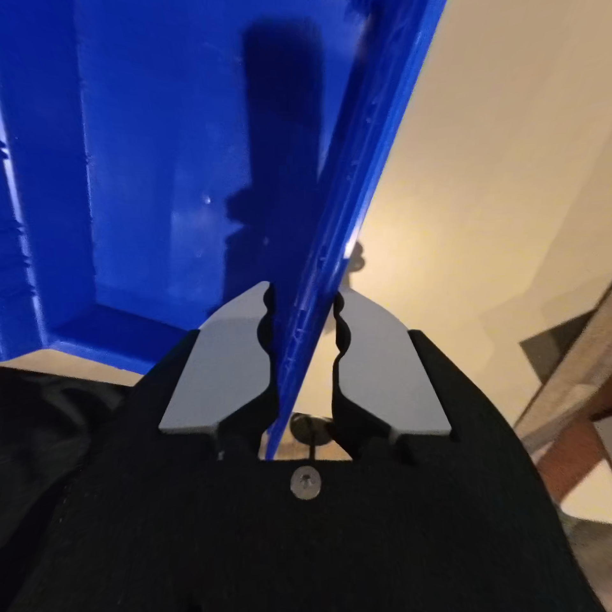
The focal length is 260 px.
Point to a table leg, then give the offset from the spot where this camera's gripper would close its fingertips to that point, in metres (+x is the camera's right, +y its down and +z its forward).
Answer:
(571, 460), offset (0.225, 0.141, 0.075)

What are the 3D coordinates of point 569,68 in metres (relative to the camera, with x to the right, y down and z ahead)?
(0.156, -0.141, 0.153)

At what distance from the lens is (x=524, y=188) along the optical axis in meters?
0.18

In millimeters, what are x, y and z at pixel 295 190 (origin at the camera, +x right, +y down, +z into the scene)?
(-8, -87, 193)

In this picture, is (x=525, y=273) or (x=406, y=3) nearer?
(x=406, y=3)

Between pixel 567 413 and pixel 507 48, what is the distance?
0.29m

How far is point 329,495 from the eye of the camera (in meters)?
0.05

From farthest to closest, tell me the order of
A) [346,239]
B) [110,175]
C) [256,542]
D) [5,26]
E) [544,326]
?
[544,326], [110,175], [5,26], [346,239], [256,542]

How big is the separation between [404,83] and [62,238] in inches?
9.83

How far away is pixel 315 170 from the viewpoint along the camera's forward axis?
18.6cm

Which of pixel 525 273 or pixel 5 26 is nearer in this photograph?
pixel 5 26

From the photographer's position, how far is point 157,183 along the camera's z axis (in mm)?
200

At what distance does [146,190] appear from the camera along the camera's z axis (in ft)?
0.67

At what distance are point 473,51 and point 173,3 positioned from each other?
0.18 meters

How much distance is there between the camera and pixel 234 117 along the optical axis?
0.579 feet

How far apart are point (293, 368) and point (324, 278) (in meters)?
0.06

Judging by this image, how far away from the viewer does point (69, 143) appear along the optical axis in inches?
7.09

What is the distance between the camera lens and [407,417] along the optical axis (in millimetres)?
64
